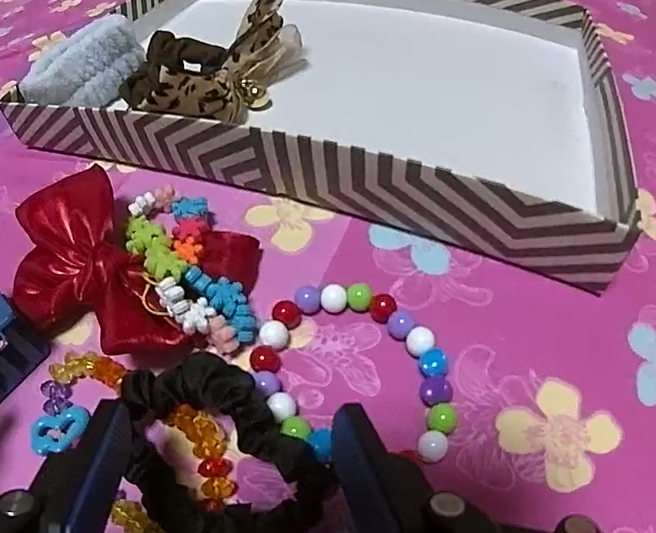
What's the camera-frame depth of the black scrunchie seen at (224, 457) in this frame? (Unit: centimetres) 13.4
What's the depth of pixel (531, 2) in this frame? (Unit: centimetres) 27.4
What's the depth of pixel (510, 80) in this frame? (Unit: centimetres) 25.4
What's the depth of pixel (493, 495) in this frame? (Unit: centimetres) 12.4
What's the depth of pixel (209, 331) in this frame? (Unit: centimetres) 15.0
